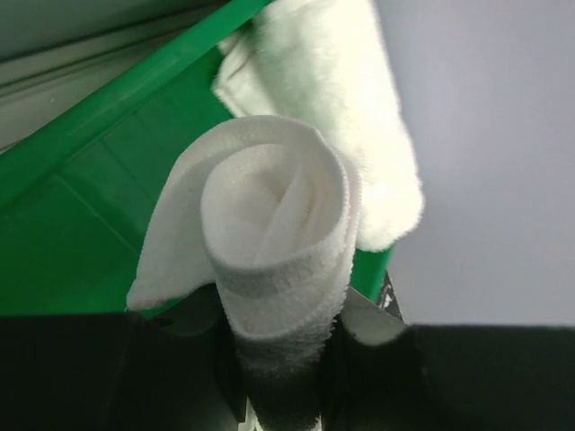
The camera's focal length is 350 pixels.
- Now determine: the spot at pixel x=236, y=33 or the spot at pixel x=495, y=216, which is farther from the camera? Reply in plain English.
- Of the spot at pixel x=236, y=33 and the spot at pixel x=495, y=216, the camera is farther from the spot at pixel x=495, y=216.
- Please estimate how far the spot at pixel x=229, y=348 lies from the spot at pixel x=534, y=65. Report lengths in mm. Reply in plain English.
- The spot at pixel x=534, y=65 lies at a distance from the spot at pixel x=229, y=348 of about 313mm.
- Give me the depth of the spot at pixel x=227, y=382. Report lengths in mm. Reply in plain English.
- The camera depth at the spot at pixel x=227, y=382 is 78mm.
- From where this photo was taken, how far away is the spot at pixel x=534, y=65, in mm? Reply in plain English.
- The spot at pixel x=534, y=65 sits 267mm from the camera.
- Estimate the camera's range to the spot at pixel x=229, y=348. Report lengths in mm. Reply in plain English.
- The distance between the camera and the spot at pixel x=229, y=348 comes out to 79mm.
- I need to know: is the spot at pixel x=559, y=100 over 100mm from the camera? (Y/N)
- Y
